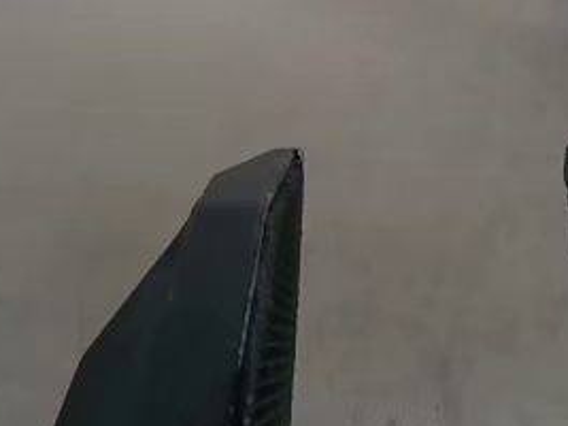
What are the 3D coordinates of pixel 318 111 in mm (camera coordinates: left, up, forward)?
(-7, 20, 163)

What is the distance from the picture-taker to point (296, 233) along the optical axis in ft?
0.36

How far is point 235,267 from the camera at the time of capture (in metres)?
0.07

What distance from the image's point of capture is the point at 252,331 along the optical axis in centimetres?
7.0

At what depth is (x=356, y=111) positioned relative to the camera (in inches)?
6.46

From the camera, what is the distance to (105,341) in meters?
0.07

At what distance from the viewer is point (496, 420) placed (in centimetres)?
13.5

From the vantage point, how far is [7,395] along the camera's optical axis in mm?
132

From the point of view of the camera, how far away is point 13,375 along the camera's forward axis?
0.437 ft

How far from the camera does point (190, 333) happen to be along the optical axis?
70 mm
